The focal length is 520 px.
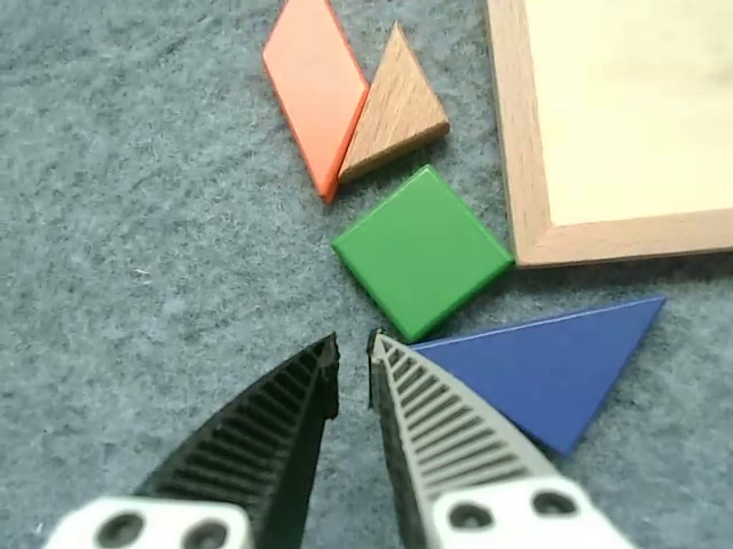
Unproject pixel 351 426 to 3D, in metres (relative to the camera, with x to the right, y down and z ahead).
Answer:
(-0.004, 0.042, 0.143)

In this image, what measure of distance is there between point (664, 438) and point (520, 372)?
3.9cm

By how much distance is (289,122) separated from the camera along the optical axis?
14.9 centimetres

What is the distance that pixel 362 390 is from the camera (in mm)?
144

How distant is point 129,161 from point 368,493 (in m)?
0.125

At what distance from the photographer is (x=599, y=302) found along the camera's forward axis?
13.7cm

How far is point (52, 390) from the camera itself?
16.0 cm

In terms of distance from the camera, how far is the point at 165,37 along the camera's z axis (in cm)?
17.1

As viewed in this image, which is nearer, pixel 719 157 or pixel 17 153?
pixel 719 157

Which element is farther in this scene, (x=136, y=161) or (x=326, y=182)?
(x=136, y=161)

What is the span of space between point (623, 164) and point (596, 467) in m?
0.079

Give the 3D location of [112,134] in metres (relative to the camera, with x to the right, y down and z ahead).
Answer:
(-0.082, -0.046, 0.169)

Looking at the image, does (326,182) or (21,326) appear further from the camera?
(21,326)

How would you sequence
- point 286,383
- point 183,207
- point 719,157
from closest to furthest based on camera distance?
point 286,383
point 719,157
point 183,207

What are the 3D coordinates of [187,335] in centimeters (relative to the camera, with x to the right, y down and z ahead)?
(-5.3, 1.8, 15.5)

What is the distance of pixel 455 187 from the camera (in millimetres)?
148

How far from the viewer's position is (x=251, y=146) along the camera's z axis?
160 mm

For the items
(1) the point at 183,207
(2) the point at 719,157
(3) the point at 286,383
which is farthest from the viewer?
(1) the point at 183,207

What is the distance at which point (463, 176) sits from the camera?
0.148 meters

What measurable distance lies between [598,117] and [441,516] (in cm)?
11.5

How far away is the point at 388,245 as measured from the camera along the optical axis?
0.139 metres

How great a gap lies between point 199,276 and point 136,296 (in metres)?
0.021

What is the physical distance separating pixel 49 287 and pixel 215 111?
0.077 m
